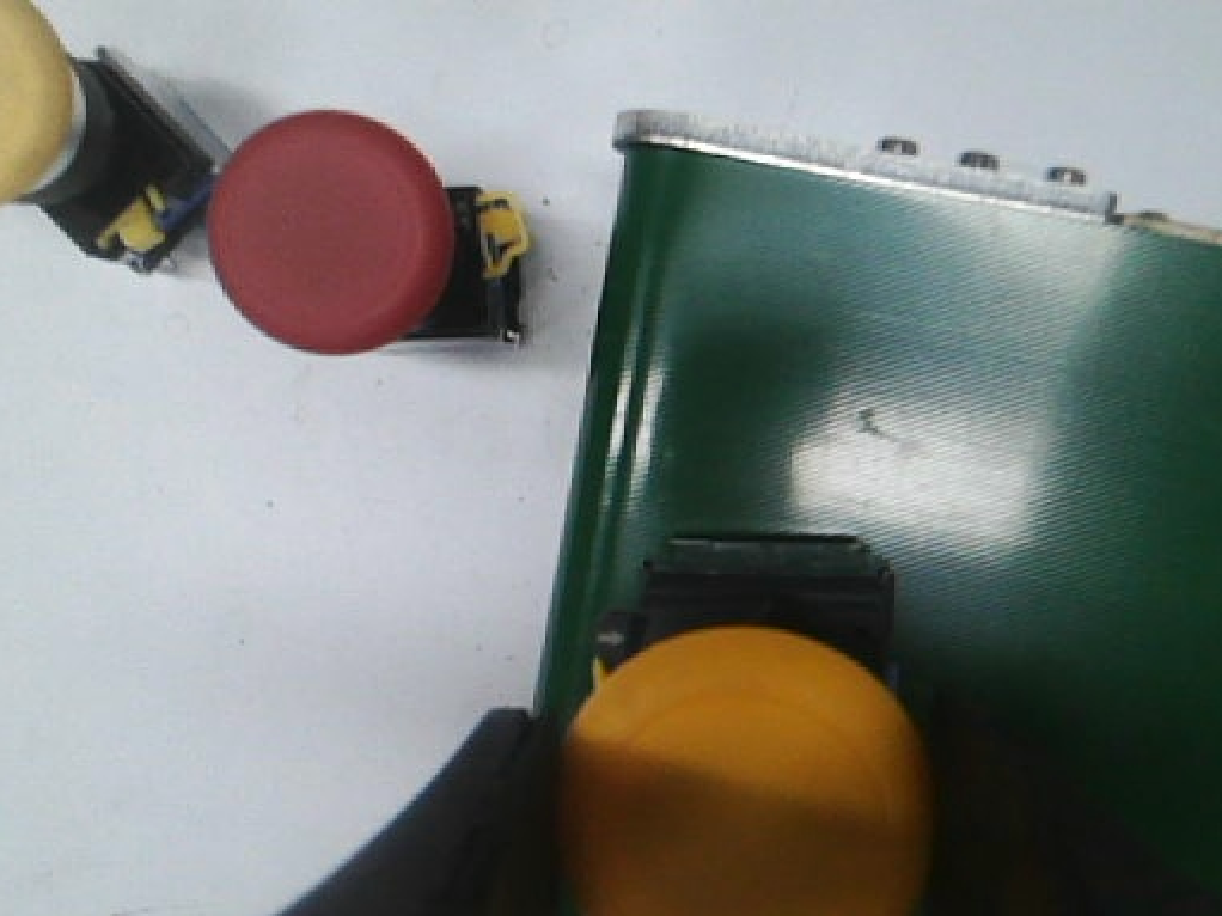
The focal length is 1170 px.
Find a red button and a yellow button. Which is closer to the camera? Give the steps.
Red button: pixel (328, 214), depth: about 18.3 cm
Yellow button: pixel (749, 790), depth: about 11.6 cm
Comparison: 11.6 < 18.3
Closer to the camera: yellow button
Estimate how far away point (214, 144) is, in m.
0.241
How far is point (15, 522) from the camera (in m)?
0.261
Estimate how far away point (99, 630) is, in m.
0.264
